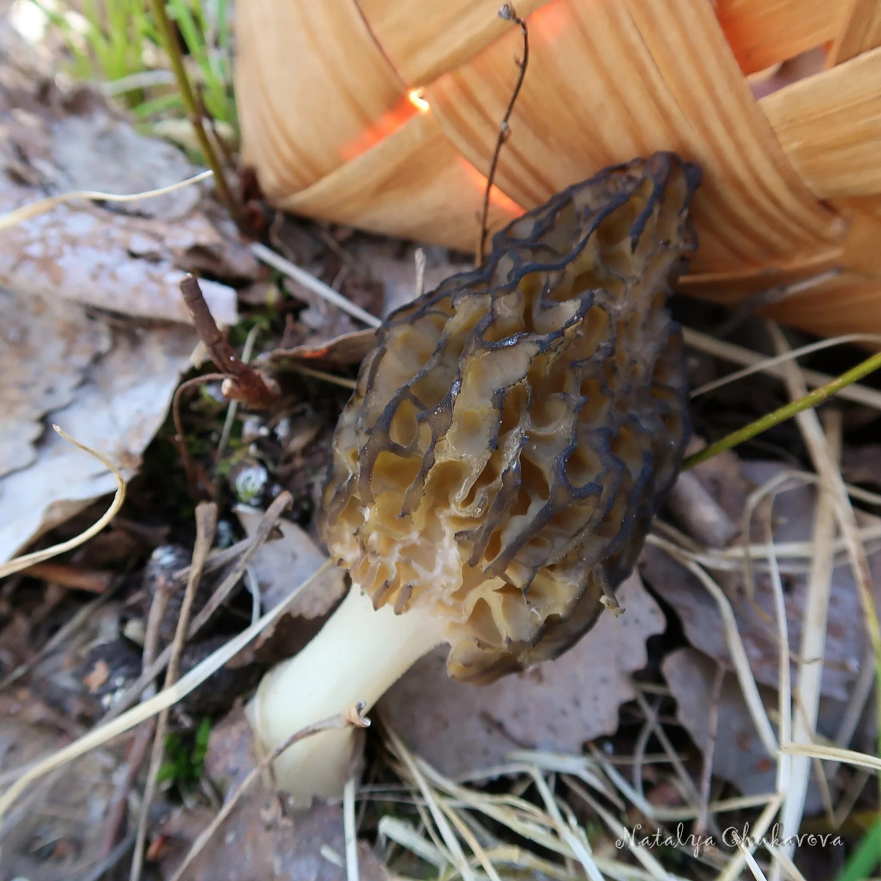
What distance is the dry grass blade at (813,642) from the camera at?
13.7 centimeters
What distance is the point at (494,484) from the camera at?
10.8 centimeters
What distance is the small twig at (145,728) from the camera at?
12.7 centimeters
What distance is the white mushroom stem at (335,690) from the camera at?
12.5 centimeters
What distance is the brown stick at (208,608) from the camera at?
13.0 centimeters
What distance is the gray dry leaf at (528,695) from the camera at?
13.7 centimeters
